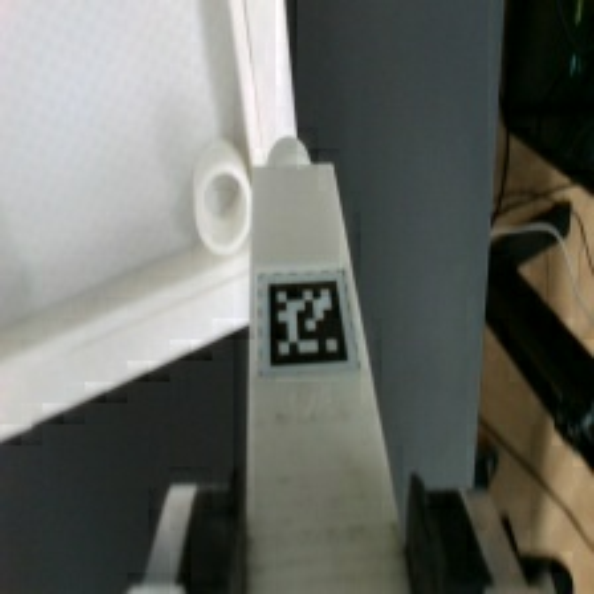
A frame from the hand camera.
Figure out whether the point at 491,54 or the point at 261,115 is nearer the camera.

the point at 261,115

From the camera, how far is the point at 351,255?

about 31.0 cm

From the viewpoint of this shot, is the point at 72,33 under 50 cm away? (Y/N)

Y

